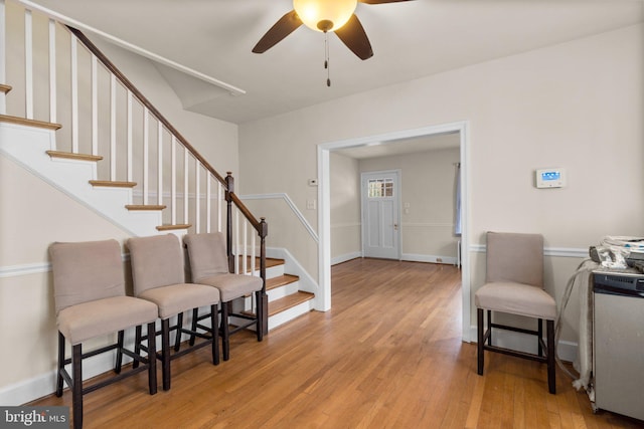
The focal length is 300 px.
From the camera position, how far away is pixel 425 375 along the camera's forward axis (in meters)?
2.30

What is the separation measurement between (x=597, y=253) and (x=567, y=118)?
1.18 m

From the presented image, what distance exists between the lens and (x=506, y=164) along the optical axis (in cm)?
269

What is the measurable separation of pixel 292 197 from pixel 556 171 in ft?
9.23

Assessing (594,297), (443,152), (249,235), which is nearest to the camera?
(594,297)

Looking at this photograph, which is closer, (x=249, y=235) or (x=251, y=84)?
(x=251, y=84)

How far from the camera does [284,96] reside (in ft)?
11.6

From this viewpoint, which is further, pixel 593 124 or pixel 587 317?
pixel 593 124

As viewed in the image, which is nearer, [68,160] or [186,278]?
[68,160]

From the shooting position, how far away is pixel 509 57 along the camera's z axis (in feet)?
8.71

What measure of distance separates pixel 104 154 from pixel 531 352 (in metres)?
4.62

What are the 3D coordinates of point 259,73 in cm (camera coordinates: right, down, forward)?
(-63, -140, 299)

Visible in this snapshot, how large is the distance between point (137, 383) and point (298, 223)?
2347 mm

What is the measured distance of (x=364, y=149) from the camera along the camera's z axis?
645cm

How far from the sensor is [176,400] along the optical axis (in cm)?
201

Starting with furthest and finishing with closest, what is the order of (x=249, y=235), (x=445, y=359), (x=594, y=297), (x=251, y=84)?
(x=249, y=235)
(x=251, y=84)
(x=445, y=359)
(x=594, y=297)

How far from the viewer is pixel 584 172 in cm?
242

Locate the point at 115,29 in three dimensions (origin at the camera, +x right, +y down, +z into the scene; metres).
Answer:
(-1.60, -1.43, 2.32)

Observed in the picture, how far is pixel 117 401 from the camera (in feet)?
6.58

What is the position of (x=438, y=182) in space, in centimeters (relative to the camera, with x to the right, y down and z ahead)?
(264, -73, 682)

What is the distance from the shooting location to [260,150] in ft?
14.3

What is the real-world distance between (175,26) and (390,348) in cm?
321

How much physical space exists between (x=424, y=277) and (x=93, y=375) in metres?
4.79
